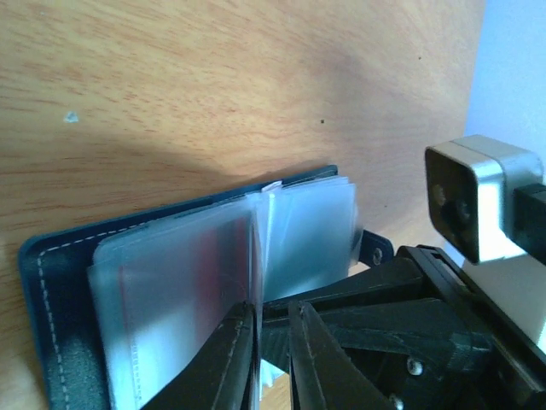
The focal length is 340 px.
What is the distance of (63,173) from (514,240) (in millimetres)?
141

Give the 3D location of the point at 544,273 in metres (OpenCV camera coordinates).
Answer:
(0.098, 0.026, 0.119)

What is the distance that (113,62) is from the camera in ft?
0.288

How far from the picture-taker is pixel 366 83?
21.9cm

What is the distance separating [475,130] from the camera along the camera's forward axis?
601 mm

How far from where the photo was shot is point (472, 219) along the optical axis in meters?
0.120

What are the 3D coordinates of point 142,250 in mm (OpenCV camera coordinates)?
(-38, 14, 99)

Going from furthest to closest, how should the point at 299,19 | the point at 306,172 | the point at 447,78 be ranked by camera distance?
the point at 447,78 > the point at 306,172 > the point at 299,19

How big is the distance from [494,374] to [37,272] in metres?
0.152

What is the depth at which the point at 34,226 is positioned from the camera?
0.079m

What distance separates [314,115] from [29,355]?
14.8cm

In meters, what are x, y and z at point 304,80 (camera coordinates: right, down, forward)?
(0.016, -0.059, 0.161)

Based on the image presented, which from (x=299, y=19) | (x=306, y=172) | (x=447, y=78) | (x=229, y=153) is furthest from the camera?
(x=447, y=78)

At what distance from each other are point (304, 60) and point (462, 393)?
0.156 m

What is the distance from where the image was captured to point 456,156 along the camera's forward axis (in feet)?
0.407

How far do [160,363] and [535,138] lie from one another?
67.8 centimetres

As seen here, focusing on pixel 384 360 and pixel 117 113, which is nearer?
pixel 117 113

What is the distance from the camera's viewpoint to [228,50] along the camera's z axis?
11.9 centimetres

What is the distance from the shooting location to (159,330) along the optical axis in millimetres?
108

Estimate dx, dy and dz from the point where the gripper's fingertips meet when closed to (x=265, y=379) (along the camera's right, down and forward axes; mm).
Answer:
(-3, 58, 76)

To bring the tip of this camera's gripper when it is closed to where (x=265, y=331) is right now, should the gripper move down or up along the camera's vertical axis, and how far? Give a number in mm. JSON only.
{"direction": "down", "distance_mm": 19}

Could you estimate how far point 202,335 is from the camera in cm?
12.3

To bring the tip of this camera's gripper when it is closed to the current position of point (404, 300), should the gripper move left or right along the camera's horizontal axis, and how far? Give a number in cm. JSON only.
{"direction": "right", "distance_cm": 6.1}

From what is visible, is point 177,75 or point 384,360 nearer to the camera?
point 177,75

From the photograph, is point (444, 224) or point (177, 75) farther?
point (444, 224)

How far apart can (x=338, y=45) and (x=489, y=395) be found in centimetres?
17.3

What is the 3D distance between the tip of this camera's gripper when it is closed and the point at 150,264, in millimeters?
41
